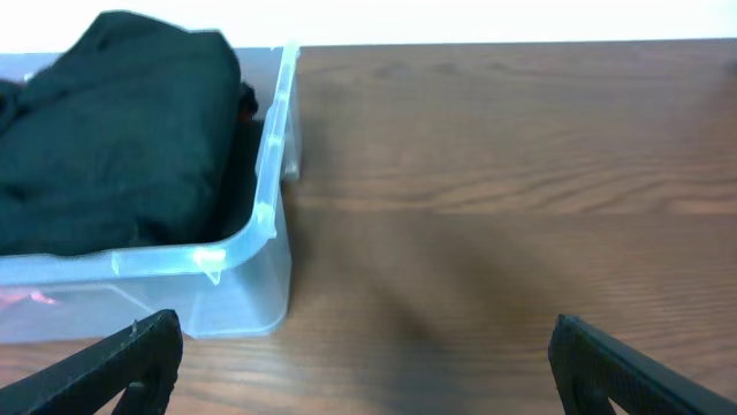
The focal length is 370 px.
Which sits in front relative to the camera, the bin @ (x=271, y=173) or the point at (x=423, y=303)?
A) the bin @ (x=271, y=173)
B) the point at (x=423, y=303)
A)
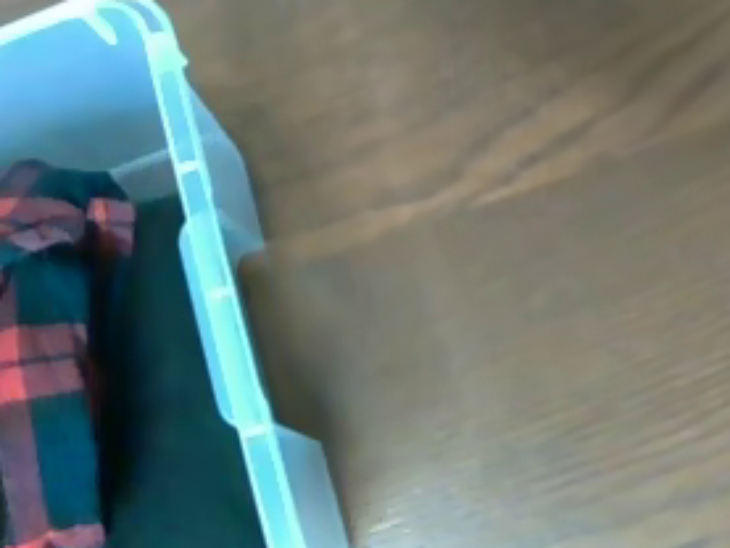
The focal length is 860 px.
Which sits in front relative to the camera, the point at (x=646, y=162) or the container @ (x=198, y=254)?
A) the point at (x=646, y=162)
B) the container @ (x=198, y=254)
B)
